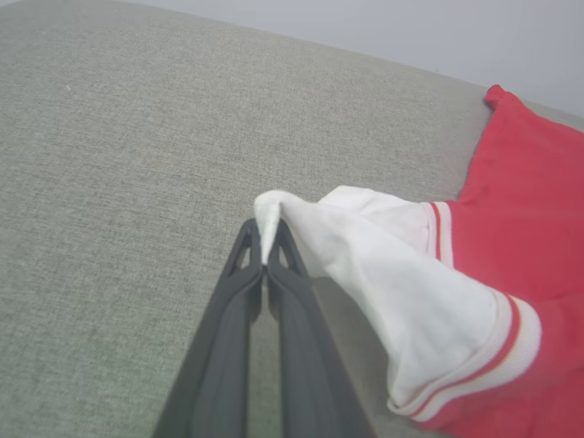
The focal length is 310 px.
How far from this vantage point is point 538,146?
0.965 feet

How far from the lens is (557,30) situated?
0.535 m

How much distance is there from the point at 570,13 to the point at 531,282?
621 mm

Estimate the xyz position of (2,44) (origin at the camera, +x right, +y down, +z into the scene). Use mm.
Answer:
(-248, -149, 236)

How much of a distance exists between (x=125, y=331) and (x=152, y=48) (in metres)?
0.258

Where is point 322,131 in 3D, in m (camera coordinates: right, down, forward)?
(0.023, -0.067, 0.234)

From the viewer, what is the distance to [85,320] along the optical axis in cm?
12.6

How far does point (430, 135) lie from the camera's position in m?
0.265

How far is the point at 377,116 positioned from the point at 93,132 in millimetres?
218

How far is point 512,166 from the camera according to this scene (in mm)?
263

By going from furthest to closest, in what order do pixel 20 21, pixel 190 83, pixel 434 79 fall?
pixel 434 79 → pixel 20 21 → pixel 190 83

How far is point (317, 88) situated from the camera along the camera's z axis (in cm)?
27.8

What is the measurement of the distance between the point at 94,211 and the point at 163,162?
48 mm

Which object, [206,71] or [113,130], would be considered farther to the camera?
[206,71]

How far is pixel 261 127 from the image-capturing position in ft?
0.728

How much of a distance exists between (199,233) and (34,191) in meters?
0.090

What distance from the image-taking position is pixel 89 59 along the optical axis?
0.783ft

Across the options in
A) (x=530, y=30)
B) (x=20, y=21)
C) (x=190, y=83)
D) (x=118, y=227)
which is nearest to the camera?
(x=118, y=227)

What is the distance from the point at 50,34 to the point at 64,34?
1.2cm

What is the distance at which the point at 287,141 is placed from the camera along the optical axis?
0.218 metres

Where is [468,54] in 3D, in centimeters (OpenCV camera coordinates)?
(33.3, -31.0, 57.5)

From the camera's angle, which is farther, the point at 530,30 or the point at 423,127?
the point at 530,30

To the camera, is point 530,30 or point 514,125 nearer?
point 514,125
